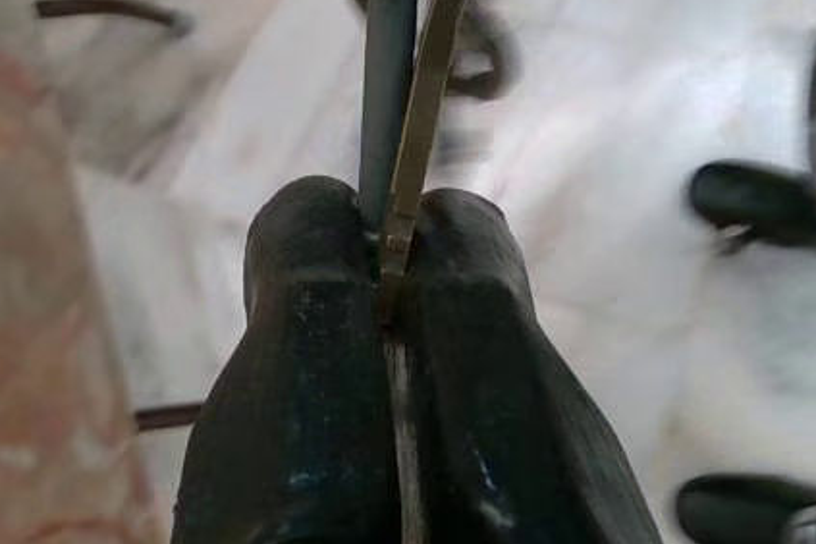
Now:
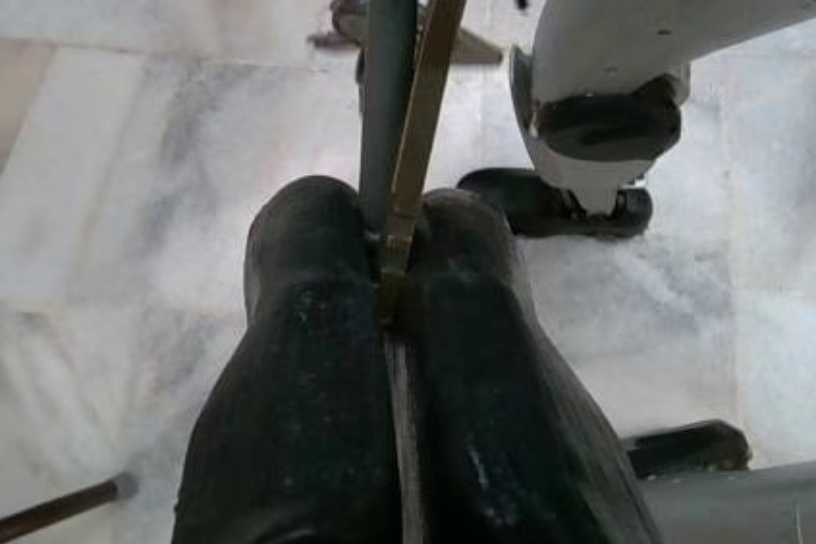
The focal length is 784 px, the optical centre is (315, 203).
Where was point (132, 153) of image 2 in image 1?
[353, 83]
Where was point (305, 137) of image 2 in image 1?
[535, 94]
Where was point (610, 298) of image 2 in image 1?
out of view
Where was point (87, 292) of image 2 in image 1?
hidden
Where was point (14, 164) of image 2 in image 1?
[240, 77]
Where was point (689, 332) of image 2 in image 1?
out of view
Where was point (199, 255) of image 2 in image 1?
hidden
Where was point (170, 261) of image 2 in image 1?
hidden
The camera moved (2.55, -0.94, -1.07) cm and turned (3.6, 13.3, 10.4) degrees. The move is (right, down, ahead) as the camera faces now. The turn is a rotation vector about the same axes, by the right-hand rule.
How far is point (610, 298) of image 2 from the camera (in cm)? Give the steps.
Match in image 1: out of view, so can't triangulate
Depth ≈ 75.4 cm
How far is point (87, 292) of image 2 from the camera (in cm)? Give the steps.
Match in image 1: hidden, so can't triangulate
Depth ≈ 82.6 cm
